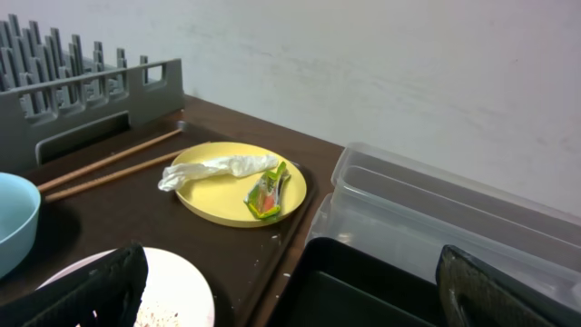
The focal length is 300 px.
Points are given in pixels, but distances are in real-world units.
So how far is the point at x=272, y=69 from the point at x=501, y=236? 47.6 centimeters
What's the depth of the point at x=422, y=40 in this frame? 50.4 centimeters
What depth does the camera see the point at x=501, y=236 at? 37.3 centimeters
What's the depth to the point at x=272, y=69? 60.3 centimeters
the depth at the point at x=164, y=218? 33.5 centimeters
Estimate the real-world distance between the point at x=126, y=267 and the point at x=164, y=218. 27.0 centimeters
